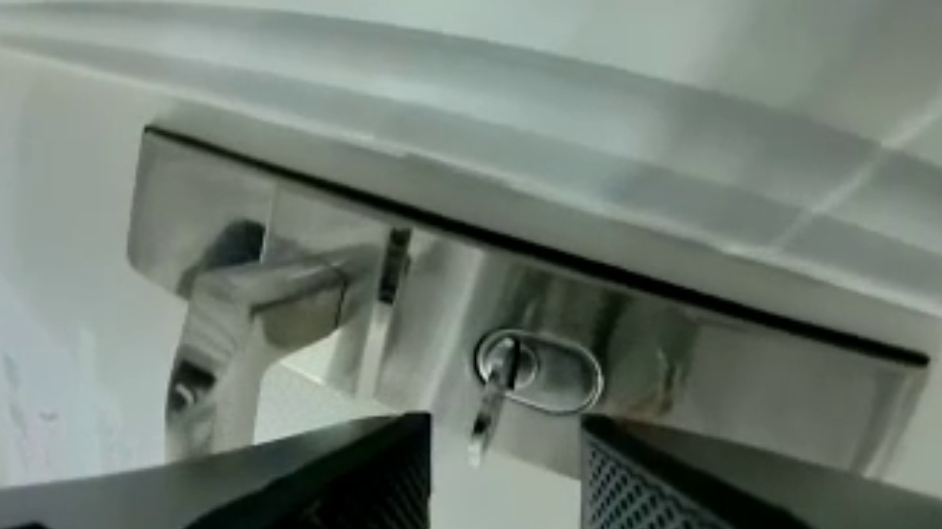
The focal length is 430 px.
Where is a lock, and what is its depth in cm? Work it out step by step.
Pixel: (570, 377)
Opposite edges: (474, 352), (601, 389)
Apparent size = √((601 − 474)² + (389 − 352)²) = 132 px
Physical size ≈ 4.1 cm
Depth = focal length × physical size / apparent size = 430 × 4.1 / 132 = 13.4 cm
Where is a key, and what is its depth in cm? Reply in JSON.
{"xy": [492, 397], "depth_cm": 13.2}
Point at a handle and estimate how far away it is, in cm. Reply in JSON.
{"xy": [275, 296], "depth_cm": 10.4}
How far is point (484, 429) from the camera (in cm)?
13.6
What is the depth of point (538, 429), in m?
0.13
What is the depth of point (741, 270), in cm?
11.4
